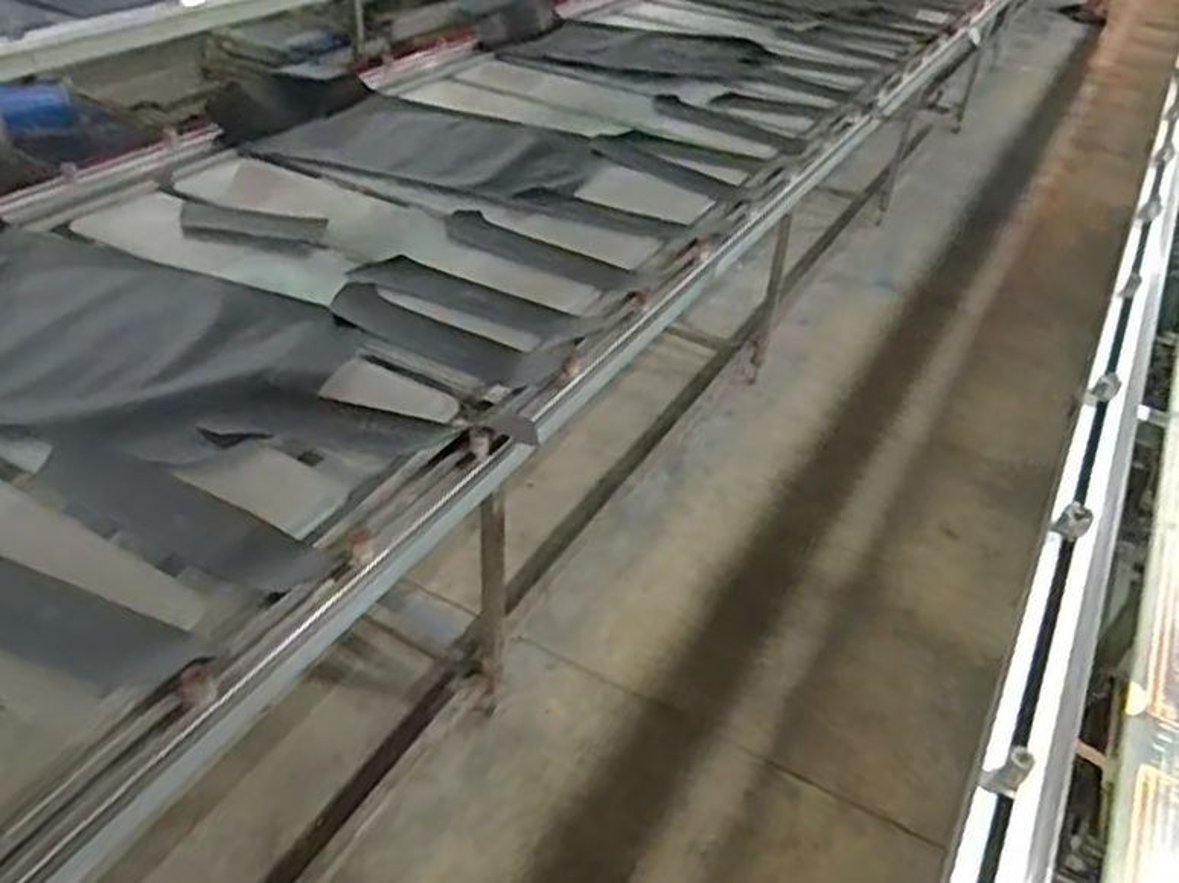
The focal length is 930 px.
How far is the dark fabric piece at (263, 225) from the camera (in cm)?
166.9
